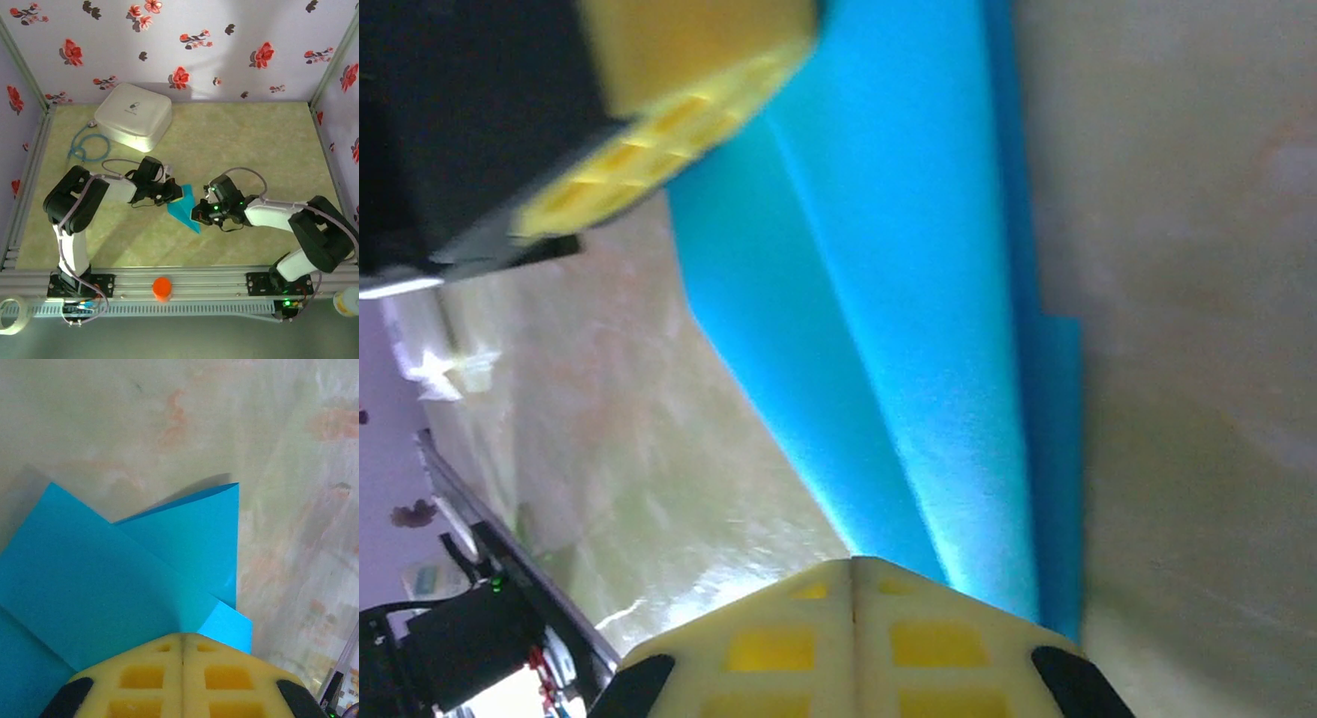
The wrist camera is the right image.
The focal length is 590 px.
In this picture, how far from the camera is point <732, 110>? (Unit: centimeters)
Around 10.4 cm.
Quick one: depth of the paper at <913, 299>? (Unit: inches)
About 3.9 in from the camera.
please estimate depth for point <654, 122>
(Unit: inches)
About 3.4 in.
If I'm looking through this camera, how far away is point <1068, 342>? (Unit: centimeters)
Its depth is about 8.4 cm.
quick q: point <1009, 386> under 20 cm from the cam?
Yes
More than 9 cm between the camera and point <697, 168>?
Yes
